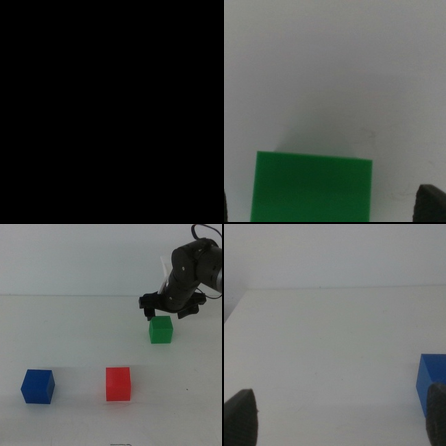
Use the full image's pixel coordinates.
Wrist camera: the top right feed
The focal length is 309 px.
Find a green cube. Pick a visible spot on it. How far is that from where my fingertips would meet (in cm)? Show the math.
Where the fingertips would meet: at (320, 205), depth ≈ 11.9 cm
Green cube: at (312, 198), depth ≈ 14.2 cm
Ahead = object depth - fingertip depth = 14.2 - 11.9 = 2.3 cm
Right of the fingertips ≈ -0.2 cm
Down from the fingertips ≈ 0.3 cm
Distance = sqrt(ahead^2 + right^2 + down^2) = sqrt(2.3^2 + (-0.2)^2 + 0.3^2) = 2.3 cm
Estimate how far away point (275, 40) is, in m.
0.180
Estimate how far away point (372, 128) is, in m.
0.176
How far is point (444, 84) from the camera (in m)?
0.177
